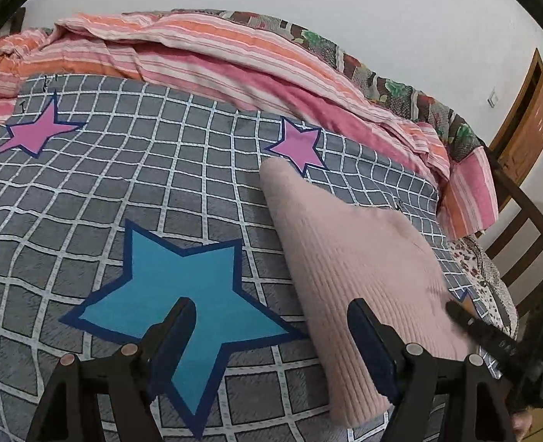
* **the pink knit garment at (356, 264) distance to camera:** 18.3 centimeters
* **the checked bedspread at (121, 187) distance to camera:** 21.3 centimeters
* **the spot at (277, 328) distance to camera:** 16.2 centimeters
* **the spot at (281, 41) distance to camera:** 38.9 centimeters
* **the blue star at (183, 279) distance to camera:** 16.6 centimeters
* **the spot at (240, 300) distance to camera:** 17.2 centimeters
